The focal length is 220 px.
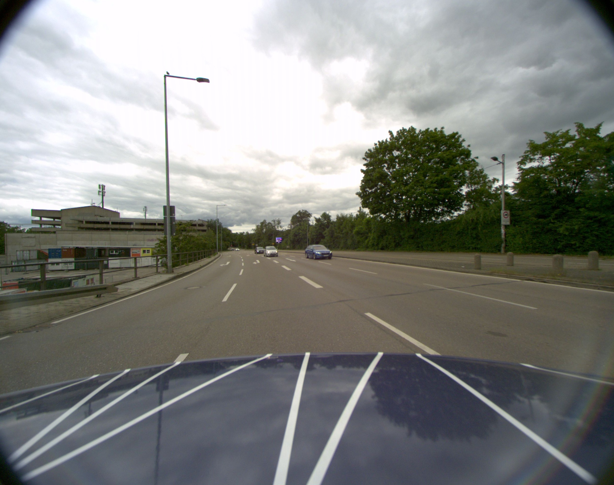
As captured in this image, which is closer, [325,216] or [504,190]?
[504,190]

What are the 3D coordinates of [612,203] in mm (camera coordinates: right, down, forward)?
(19280, -2623, 13674)

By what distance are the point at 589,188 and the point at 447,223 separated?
9.67 meters

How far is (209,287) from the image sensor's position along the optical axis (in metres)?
9.24

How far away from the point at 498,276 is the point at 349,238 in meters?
32.4

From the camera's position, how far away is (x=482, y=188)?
68.1 ft

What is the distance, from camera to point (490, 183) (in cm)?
2165

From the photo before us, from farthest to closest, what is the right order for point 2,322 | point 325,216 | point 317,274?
point 325,216
point 317,274
point 2,322

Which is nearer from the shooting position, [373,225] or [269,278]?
[269,278]

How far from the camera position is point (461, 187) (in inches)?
942

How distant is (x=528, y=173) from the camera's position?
16689mm

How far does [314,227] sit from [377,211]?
32.8m

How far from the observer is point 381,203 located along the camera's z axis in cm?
2837

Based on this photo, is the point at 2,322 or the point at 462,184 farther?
the point at 462,184

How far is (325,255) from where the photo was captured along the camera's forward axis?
70.2 feet

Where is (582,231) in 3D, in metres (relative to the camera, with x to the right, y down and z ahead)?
(18.18, -0.92, 14.29)

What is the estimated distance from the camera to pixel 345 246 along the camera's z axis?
140 ft

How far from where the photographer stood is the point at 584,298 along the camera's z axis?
5.64 metres

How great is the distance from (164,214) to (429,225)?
28.7m

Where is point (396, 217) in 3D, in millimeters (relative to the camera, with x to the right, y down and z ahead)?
(11647, -3568, 28471)

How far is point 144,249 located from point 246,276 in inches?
2660

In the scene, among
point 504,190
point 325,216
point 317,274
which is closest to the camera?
point 317,274

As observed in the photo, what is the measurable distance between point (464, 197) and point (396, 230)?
1008cm
